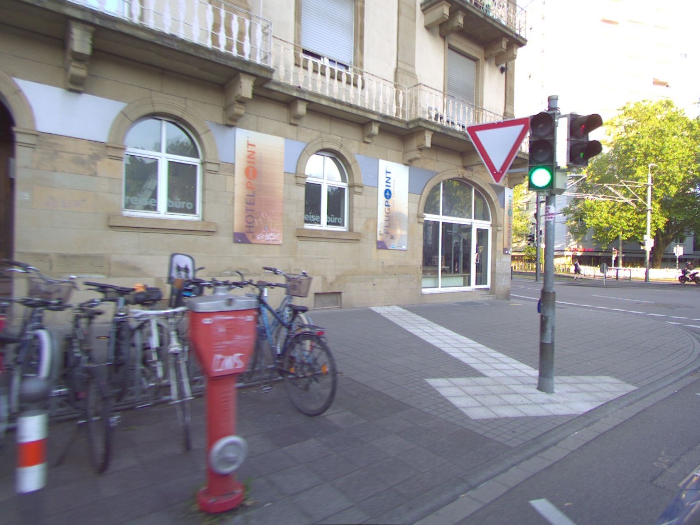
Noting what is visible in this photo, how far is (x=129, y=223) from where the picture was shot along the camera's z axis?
7450 millimetres

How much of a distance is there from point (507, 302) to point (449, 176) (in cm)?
405

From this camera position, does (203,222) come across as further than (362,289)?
No

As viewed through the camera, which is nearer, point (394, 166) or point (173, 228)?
point (173, 228)

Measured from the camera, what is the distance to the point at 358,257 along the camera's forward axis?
10664mm

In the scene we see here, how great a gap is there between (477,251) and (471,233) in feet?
7.68

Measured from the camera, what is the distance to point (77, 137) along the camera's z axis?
7.00 meters

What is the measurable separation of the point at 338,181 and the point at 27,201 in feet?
20.0

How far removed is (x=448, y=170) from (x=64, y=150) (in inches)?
369

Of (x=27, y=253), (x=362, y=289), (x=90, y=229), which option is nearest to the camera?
(x=27, y=253)

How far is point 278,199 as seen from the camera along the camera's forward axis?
9.25 meters

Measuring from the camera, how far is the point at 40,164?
672cm

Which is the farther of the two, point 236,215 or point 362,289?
point 362,289

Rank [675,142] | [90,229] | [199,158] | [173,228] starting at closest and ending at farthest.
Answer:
[90,229] → [173,228] → [199,158] → [675,142]

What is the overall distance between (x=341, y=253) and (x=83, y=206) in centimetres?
526

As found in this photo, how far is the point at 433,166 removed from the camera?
12342 mm

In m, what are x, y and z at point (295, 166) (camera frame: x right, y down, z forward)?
(-1.17, -2.01, 9.51)

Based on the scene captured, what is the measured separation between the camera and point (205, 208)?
328 inches

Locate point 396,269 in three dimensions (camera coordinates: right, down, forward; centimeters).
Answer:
(123, 18, 1148)

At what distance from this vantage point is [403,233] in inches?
457

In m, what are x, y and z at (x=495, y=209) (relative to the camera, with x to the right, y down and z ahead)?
(4.88, -1.71, 14.41)

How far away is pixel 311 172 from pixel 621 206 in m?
53.0

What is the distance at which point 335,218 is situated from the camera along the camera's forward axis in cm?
1052
